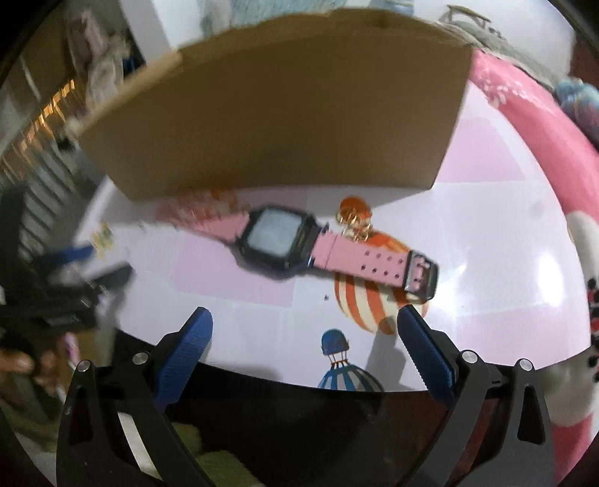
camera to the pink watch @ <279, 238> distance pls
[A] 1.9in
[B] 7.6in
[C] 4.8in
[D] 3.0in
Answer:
C
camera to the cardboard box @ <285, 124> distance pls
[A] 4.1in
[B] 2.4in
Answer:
A
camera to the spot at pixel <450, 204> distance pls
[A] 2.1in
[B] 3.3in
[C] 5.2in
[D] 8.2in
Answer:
C
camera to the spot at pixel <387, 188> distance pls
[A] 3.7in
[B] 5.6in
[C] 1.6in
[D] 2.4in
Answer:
B
